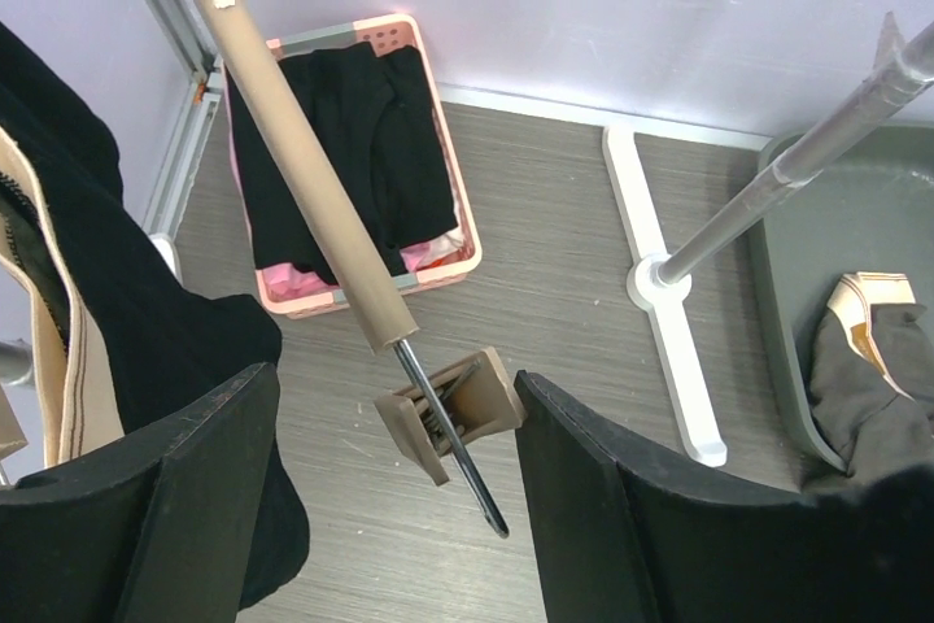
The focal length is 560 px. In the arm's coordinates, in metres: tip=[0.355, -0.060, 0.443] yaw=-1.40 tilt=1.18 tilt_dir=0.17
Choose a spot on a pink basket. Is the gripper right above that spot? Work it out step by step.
Pink basket: at (463, 265)
Spot straight below the gripper: (397, 463)
Gap right in the picture ≈ 0.062 m
Gap up in the picture ≈ 0.173 m
Picture right, in the arm's axes = (cos(yaw), sin(yaw)) = (cos(-1.40), sin(-1.40)) = (0.170, -0.985)
Picture up, in the arm's axes = (-sin(yaw), cos(yaw)) = (0.985, 0.170)
Move = gap right × picture right + gap up × picture up = 0.062 × (0.170, -0.985) + 0.173 × (0.985, 0.170) = (0.181, -0.032) m
Target = tip + move = (0.355, -0.060) + (0.181, -0.032) = (0.536, -0.092) m
Length of the move = √(0.181² + (-0.032)²) = 0.184 m
Lined up (within 0.02 m)? 0.184 ≥ 0.02, so no
